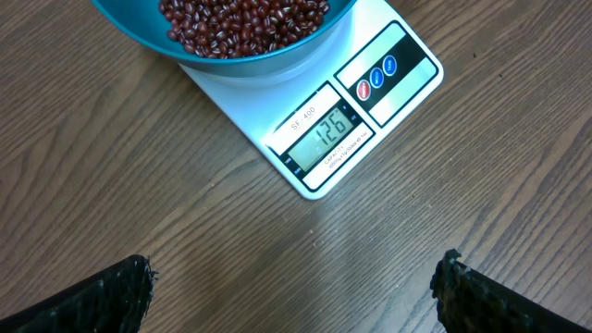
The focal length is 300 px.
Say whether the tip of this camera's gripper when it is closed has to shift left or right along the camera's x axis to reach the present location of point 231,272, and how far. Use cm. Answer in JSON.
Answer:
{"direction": "left", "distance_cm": 5.1}

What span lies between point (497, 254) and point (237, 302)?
8.28 inches

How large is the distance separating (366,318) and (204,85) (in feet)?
0.716

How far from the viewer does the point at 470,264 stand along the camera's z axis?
0.781 feet

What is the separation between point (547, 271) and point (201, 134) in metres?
0.300

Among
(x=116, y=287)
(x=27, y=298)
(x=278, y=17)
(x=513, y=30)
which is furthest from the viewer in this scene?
(x=513, y=30)

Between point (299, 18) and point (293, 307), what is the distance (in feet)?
0.698

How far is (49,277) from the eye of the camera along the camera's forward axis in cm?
23.4

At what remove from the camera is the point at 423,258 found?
0.238 meters

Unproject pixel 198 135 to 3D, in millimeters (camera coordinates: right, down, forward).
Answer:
(-81, -26, 245)

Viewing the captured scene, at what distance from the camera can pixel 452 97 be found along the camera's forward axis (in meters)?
0.250

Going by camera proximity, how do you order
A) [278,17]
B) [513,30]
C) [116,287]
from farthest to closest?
[513,30] > [278,17] > [116,287]

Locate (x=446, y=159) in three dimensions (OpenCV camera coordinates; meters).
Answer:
(0.122, -0.007, 0.245)

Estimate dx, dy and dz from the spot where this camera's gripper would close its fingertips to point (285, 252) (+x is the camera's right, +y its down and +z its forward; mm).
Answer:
(-9, 33, 142)

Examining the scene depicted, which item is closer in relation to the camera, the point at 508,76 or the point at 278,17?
the point at 278,17

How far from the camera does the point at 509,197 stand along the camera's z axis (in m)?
0.243

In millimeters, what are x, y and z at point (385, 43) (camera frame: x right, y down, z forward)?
(68, -96, 232)

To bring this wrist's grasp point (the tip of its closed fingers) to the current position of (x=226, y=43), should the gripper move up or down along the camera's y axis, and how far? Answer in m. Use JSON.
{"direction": "up", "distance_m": 0.118}

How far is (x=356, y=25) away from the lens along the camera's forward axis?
0.753ft

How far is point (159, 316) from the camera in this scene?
0.232 metres

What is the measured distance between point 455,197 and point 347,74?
132 millimetres

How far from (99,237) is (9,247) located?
2.78 inches

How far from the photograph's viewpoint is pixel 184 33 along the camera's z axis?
203mm

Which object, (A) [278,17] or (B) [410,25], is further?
(B) [410,25]

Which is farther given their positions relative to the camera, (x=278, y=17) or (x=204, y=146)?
(x=204, y=146)

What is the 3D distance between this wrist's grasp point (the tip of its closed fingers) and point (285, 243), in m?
0.145

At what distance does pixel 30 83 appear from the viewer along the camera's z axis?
9.76 inches
